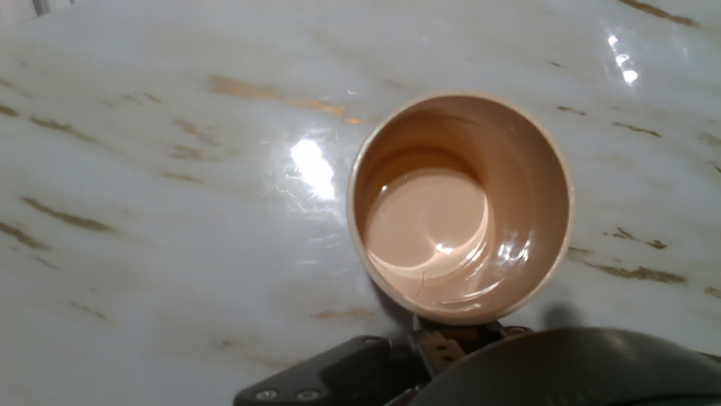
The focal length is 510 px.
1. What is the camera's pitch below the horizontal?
86°
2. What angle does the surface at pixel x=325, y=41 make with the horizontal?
0°
